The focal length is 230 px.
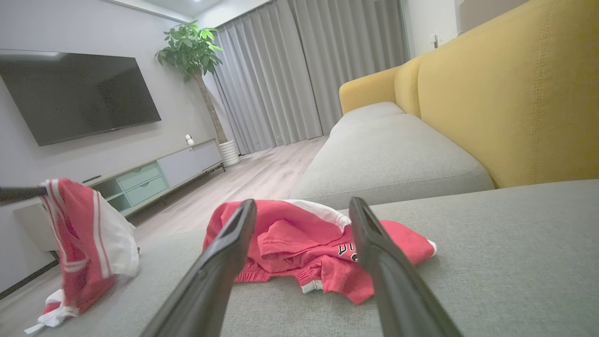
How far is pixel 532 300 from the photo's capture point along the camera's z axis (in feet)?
0.643

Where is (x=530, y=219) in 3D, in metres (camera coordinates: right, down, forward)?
(0.304, 0.043, 0.291)

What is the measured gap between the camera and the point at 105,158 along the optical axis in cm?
220.0

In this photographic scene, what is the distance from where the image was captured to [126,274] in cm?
41.8

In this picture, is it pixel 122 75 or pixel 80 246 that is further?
pixel 122 75

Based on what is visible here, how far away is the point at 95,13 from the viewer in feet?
7.393

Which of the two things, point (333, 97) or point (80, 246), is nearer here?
point (80, 246)

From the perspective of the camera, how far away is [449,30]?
1560 millimetres

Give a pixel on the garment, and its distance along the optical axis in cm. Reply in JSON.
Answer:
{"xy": [79, 243], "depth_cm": 37.8}

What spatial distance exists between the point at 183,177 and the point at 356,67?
2869 mm

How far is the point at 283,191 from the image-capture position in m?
1.832

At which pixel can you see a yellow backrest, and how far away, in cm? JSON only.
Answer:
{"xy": [515, 93], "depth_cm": 45.6}

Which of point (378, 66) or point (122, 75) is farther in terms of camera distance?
point (378, 66)

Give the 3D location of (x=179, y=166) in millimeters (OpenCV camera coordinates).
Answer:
(-1345, -225, 2570)

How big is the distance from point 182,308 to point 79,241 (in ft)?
1.545

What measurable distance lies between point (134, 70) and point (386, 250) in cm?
335.5

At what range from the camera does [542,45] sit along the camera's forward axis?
0.391 meters

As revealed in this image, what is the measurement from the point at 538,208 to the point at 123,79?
3259mm

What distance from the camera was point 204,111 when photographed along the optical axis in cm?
364.0
